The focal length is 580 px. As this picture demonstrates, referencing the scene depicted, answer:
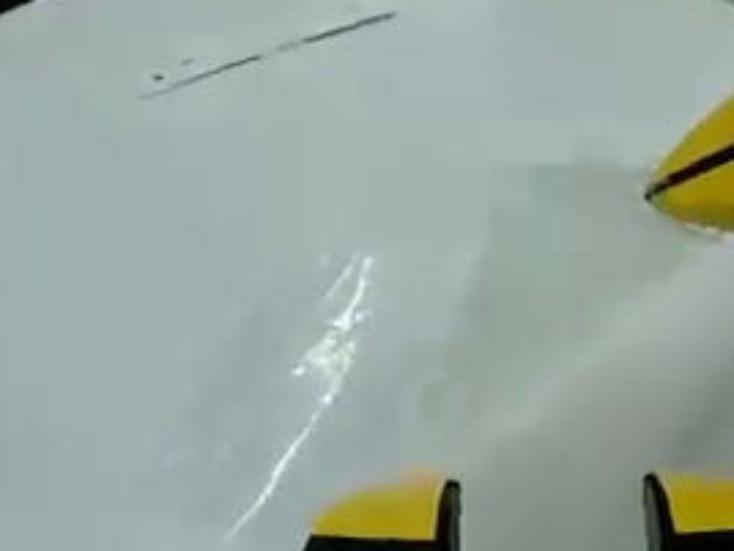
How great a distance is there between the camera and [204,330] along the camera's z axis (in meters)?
0.304

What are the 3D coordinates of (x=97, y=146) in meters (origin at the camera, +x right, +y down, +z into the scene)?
(-0.241, -0.099, 0.458)

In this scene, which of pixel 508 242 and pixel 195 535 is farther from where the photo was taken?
pixel 508 242

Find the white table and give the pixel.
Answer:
(15, 261)

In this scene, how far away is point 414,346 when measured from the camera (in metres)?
0.282

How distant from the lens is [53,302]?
0.328 m

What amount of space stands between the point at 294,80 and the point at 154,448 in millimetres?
358

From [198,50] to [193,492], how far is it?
1.614 ft

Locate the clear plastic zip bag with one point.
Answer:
[319,371]

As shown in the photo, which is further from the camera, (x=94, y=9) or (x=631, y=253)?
(x=94, y=9)

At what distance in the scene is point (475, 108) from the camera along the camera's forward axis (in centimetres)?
44.3

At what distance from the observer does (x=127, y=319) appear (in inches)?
12.36

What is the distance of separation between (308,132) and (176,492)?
0.285m

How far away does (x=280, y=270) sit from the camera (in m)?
0.331

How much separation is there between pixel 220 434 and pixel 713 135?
23.8cm

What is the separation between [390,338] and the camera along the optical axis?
28.7 cm

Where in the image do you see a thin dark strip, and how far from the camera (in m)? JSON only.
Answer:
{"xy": [357, 26], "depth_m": 0.600}

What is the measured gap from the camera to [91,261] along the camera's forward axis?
1.155 ft

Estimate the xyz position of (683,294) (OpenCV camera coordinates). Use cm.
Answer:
(16.9, 1.3, 28.2)

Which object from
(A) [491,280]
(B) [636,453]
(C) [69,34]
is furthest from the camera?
(C) [69,34]
